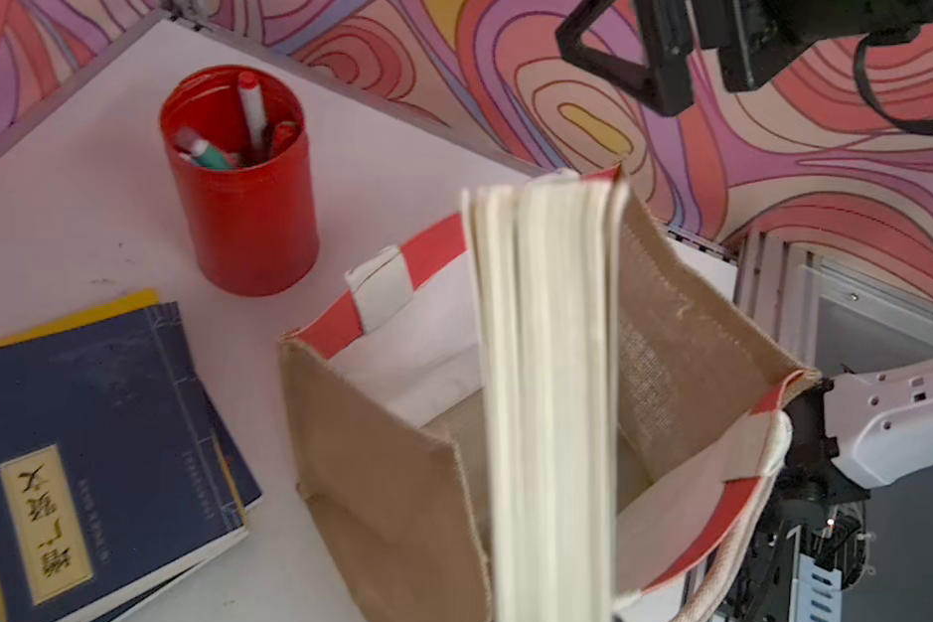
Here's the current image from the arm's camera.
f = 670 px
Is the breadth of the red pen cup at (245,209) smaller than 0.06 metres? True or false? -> false
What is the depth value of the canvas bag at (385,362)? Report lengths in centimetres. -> Approximately 40.4 centimetres.
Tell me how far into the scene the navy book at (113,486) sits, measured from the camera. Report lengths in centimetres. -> Maybe 44.2 centimetres.
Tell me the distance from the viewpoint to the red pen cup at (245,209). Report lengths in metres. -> The red pen cup at (245,209) sits about 0.519 metres away.
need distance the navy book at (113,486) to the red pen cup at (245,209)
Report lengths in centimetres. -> Around 20.3 centimetres.
